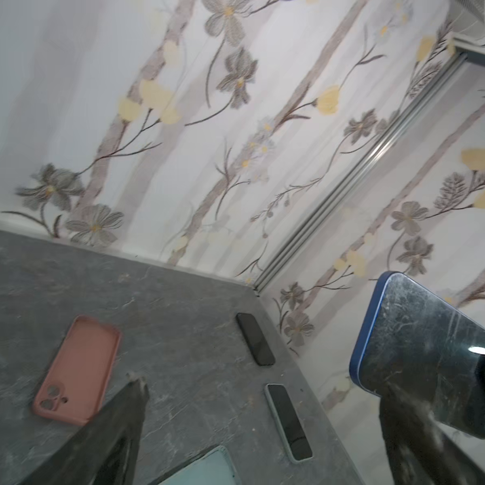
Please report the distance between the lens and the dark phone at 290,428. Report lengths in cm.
I'd estimate 57.9 centimetres.
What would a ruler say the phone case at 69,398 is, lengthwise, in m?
About 0.144 metres, I think.
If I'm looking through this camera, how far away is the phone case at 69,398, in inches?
It's roughly 13.7 inches from the lens.
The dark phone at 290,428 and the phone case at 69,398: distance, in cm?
Close to 42.8 centimetres.
